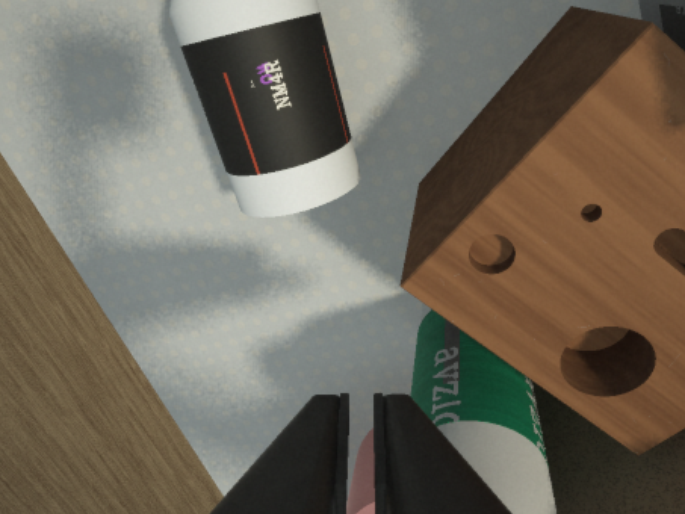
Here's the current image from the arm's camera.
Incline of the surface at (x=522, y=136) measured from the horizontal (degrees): 90°
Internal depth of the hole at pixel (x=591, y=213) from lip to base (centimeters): 0.5 centimetres
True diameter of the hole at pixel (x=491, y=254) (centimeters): 1.1 centimetres
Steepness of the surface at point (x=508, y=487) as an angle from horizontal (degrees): 71°
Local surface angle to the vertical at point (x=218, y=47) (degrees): 84°
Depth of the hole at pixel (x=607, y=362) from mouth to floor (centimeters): 1.9 centimetres
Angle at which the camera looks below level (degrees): 58°
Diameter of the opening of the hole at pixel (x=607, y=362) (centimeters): 2.4 centimetres
